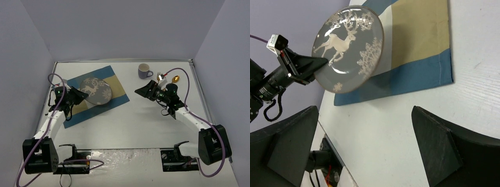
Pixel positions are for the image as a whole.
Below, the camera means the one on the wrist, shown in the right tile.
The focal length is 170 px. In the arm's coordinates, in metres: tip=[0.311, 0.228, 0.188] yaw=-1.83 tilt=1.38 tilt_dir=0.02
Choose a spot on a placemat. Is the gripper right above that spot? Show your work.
Placemat: pixel (420, 32)
Going straight down, the gripper lands at: (465, 125)
Error right in the picture ≈ -0.045 m
Error up in the picture ≈ 0.199 m
Picture right, in the arm's axes = (cos(yaw), sin(yaw)) = (cos(-1.83), sin(-1.83)) = (-0.256, -0.967)
Picture up, in the arm's axes = (-sin(yaw), cos(yaw)) = (0.967, -0.256)
Move = error right × picture right + error up × picture up = -0.045 × (-0.256, -0.967) + 0.199 × (0.967, -0.256) = (0.204, -0.007) m
New position = tip + move = (0.311, 0.228) + (0.204, -0.007) = (0.515, 0.221) m
Distance to move = √(0.204² + (-0.007)²) = 0.204 m
Lined up (within 0.02 m)? 0.204 ≥ 0.02, so no
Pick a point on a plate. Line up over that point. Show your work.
Plate: pixel (349, 48)
Going straight down, the gripper lands at: (465, 125)
Error right in the picture ≈ -0.179 m
Error up in the picture ≈ 0.197 m
Picture right, in the arm's axes = (cos(yaw), sin(yaw)) = (cos(-1.83), sin(-1.83)) = (-0.256, -0.967)
Picture up, in the arm's axes = (-sin(yaw), cos(yaw)) = (0.967, -0.256)
Move = error right × picture right + error up × picture up = -0.179 × (-0.256, -0.967) + 0.197 × (0.967, -0.256) = (0.236, 0.123) m
New position = tip + move = (0.311, 0.228) + (0.236, 0.123) = (0.547, 0.351) m
Distance to move = √(0.236² + 0.123²) = 0.266 m
Lined up before the move (within 0.02 m)? 0.266 ≥ 0.02, so no
